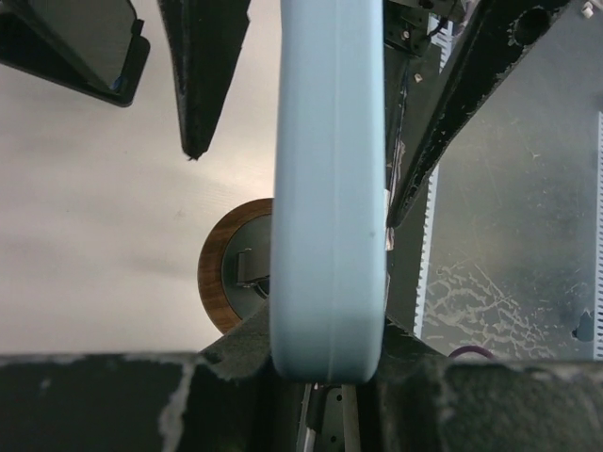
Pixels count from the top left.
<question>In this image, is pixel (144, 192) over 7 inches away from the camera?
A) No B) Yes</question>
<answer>B</answer>
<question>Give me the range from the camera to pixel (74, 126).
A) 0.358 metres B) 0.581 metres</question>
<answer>A</answer>
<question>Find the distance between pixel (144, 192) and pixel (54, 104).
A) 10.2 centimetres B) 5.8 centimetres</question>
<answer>A</answer>
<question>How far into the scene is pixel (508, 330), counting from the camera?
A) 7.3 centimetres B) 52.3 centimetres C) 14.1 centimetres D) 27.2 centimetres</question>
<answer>B</answer>
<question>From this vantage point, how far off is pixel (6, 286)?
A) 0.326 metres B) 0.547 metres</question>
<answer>A</answer>
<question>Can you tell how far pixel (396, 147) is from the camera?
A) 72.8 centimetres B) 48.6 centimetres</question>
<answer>B</answer>
